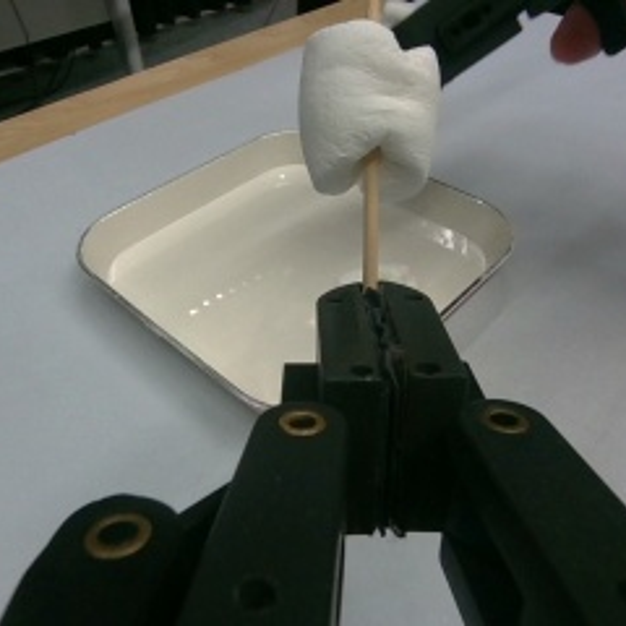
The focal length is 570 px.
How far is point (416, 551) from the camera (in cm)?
16.8
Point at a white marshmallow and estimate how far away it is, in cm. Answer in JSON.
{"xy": [369, 110], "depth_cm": 17.9}
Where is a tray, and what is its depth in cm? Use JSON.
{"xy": [157, 241], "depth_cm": 27.2}
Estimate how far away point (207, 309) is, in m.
0.24
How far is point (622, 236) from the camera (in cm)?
27.3
